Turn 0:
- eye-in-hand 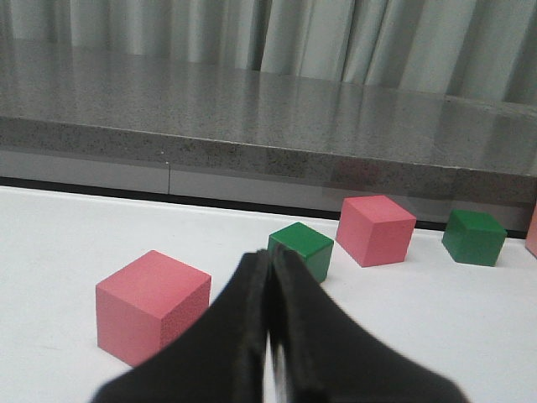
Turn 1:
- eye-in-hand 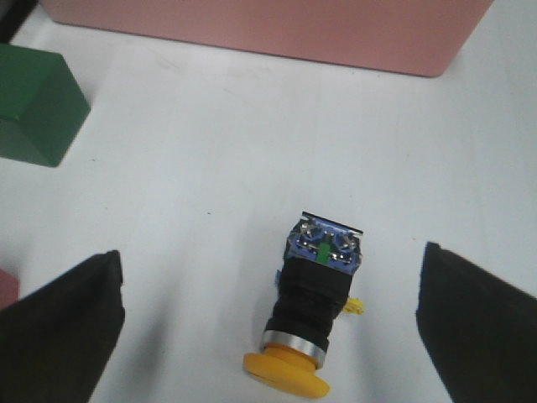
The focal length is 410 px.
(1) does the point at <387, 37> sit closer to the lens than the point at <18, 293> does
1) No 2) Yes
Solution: 1
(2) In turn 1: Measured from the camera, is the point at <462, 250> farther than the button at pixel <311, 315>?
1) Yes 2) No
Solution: 1
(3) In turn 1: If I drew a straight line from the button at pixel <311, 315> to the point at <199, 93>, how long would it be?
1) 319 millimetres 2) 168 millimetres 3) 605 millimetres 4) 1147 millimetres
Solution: 2
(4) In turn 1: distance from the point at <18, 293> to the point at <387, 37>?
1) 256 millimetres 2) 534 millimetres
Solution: 1
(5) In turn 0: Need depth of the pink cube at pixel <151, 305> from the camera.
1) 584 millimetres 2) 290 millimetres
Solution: 2
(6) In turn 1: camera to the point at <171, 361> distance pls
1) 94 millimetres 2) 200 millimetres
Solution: 2
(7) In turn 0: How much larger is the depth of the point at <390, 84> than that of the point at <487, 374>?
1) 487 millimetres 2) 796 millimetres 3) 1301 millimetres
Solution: 2
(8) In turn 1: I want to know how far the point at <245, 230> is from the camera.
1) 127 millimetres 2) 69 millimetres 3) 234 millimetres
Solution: 3
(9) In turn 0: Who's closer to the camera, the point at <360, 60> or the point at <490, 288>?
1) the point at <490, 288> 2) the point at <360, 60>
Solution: 1
